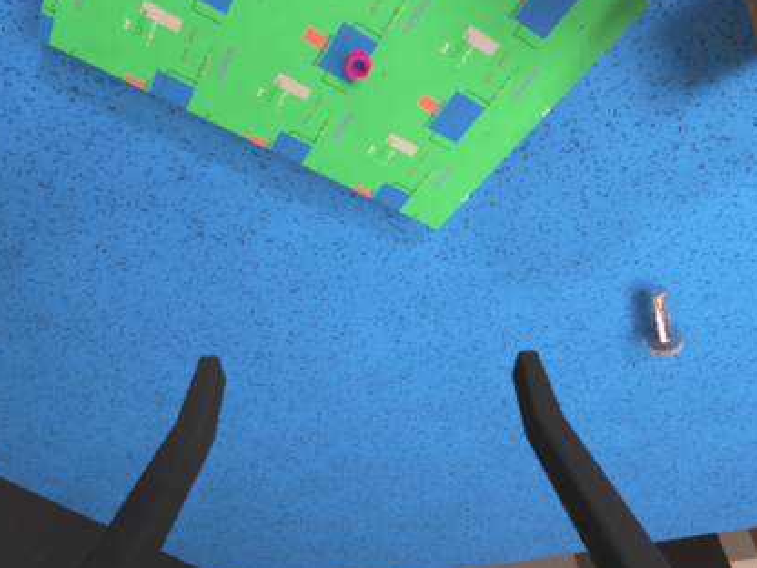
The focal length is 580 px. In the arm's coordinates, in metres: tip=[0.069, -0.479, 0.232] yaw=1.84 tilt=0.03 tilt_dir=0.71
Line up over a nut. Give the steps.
Nut: at (359, 71)
Where the gripper would land: (358, 49)
Gap right in the image ≈ 0.000 m
Gap up in the image ≈ -0.009 m
Image right, in the arm's axes = (cos(yaw), sin(yaw)) = (cos(1.84), sin(1.84)) = (-0.266, 0.964)
Image up, in the arm's axes = (-sin(yaw), cos(yaw)) = (-0.964, -0.266)
Move = gap right × image right + gap up × image up = 0.000 × (-0.266, 0.964) + (-0.009) × (-0.964, -0.266) = (0.009, 0.002) m
Goal = tip + move = (0.069, -0.479) + (0.009, 0.002) = (0.078, -0.477) m
Length of the move = √(0.009² + 0.002²) = 0.009 m
Lined up before the move (within 0.02 m)? 0.009 < 0.02, so yes
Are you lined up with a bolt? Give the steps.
Bolt: at (663, 334)
Where the gripper would land: (358, 49)
Gap right in the image ≈ 0.201 m
Gap up in the image ≈ -0.205 m
Image right, in the arm's axes = (cos(yaw), sin(yaw)) = (cos(1.84), sin(1.84)) = (-0.266, 0.964)
Image up, in the arm's axes = (-sin(yaw), cos(yaw)) = (-0.964, -0.266)
Move = gap right × image right + gap up × image up = 0.201 × (-0.266, 0.964) + (-0.205) × (-0.964, -0.266) = (0.144, 0.248) m
Goal = tip + move = (0.069, -0.479) + (0.144, 0.248) = (0.213, -0.231) m
Length of the move = √(0.144² + 0.248²) = 0.287 m
Lined up (within 0.02 m)? 0.287 ≥ 0.02, so no
